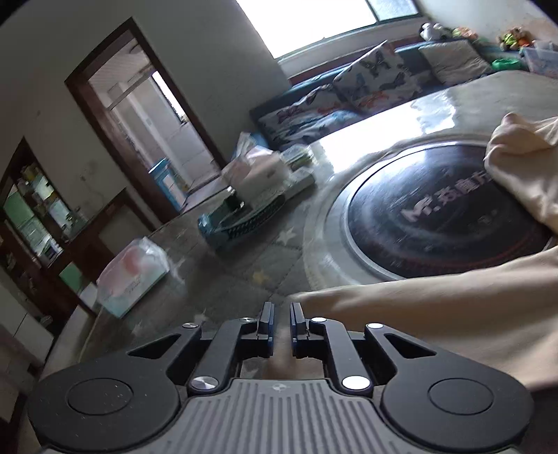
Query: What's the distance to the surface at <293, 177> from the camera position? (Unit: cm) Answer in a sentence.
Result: The estimated depth of the surface at <293, 177> from the camera is 36.2 centimeters.
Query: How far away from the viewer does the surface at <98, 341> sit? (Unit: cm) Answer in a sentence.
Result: In camera coordinates, the surface at <98, 341> has a depth of 33.0 centimeters.
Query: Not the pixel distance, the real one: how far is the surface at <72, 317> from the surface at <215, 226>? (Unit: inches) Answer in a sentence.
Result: Measured in 3D, the distance from the surface at <72, 317> to the surface at <215, 226> is 143.1 inches.
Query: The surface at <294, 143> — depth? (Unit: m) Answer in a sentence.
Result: In camera coordinates, the surface at <294, 143> has a depth of 1.550 meters.
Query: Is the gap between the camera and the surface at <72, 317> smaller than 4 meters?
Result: yes
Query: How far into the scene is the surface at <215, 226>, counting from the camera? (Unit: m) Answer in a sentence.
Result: From the lens, the surface at <215, 226> is about 0.371 meters away.
